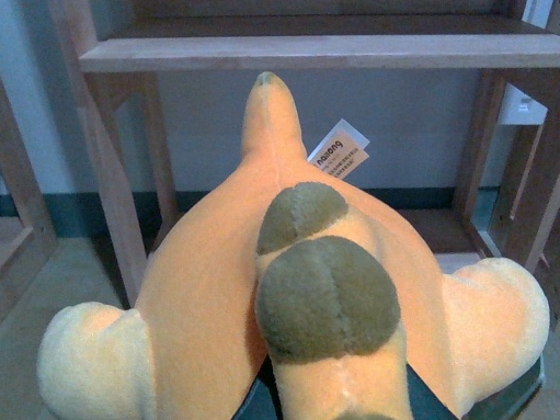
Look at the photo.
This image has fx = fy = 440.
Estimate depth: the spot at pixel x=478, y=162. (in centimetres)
Its depth is about 96.8 centimetres.
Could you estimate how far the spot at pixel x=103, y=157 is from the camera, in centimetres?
Looks like 62.4 centimetres.
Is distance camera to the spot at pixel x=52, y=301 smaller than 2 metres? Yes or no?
yes
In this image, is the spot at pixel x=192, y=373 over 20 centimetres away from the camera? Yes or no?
no
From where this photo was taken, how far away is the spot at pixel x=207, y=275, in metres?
It's 0.130 metres away.
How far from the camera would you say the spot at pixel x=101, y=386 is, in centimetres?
The depth is 13.8 centimetres.
